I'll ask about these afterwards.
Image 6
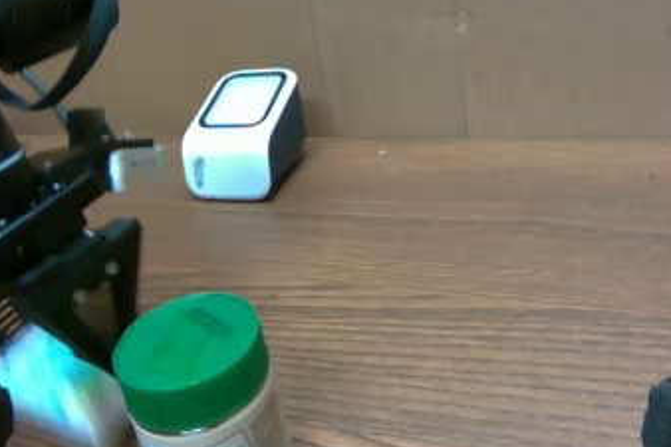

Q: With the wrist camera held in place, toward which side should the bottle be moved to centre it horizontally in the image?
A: Right.
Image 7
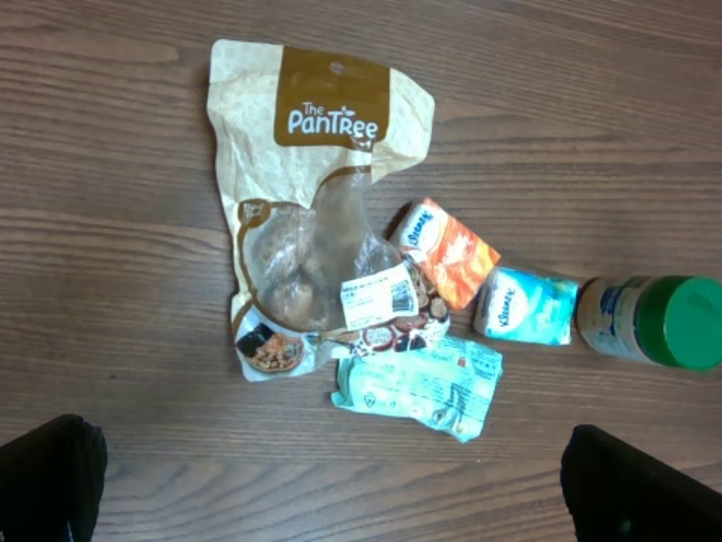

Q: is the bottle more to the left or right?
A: Right.
